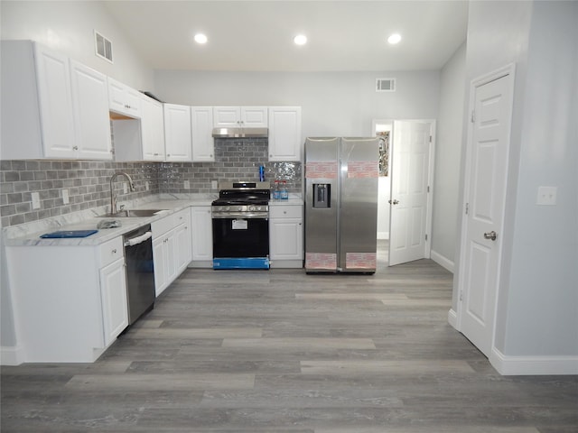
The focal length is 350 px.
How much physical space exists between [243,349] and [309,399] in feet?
2.54

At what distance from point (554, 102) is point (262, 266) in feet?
12.0

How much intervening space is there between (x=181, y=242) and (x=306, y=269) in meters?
1.69

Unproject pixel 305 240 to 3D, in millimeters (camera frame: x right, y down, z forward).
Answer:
(232, 333, 4805)

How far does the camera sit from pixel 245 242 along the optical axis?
481 centimetres

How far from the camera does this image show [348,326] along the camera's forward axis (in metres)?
3.17

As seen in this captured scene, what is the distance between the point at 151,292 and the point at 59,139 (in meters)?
1.61

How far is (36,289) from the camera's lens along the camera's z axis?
2.51 m

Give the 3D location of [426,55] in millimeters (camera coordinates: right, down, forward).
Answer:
(1931, -2261, 4844)

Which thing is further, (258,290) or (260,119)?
(260,119)

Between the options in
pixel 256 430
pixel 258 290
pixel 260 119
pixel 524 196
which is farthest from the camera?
pixel 260 119

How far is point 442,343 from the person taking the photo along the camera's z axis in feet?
9.41

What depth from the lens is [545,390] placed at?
2275 mm

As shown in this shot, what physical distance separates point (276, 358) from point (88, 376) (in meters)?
1.33

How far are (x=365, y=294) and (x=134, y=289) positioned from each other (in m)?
2.45

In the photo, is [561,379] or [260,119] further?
[260,119]

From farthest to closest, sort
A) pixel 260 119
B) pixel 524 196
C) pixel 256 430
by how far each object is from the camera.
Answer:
pixel 260 119, pixel 524 196, pixel 256 430

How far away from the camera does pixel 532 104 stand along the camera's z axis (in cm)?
222

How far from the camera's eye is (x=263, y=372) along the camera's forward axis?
246cm

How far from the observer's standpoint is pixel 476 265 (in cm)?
280

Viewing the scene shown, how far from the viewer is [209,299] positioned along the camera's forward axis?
383 centimetres

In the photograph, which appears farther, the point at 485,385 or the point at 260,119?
the point at 260,119

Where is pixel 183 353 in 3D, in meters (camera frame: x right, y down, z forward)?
(-0.83, 1.08, 2.72)
